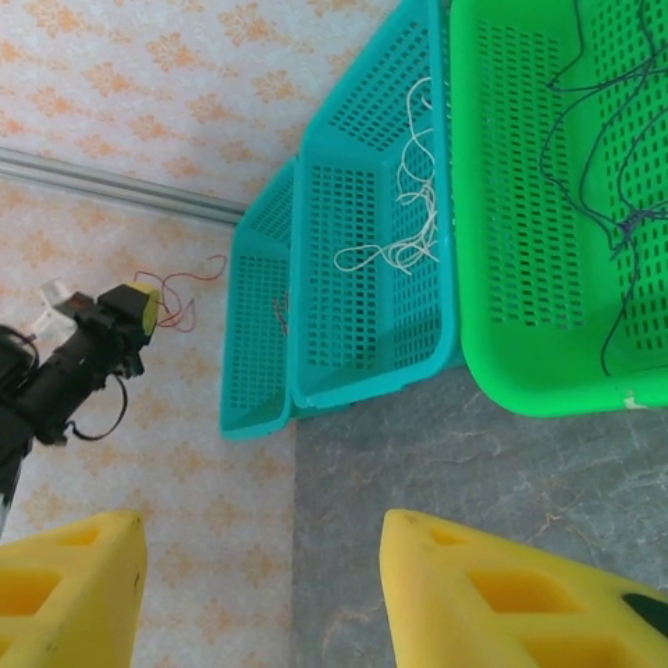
Could you estimate how far the green basket at column 544, row 288 is from the camera? I need it in cm.
Answer:
About 37.1 centimetres
Could you work out how far sideways the hand has to go to line up with the green basket at column 544, row 288? I need it in cm.
Answer:
19.3 centimetres right
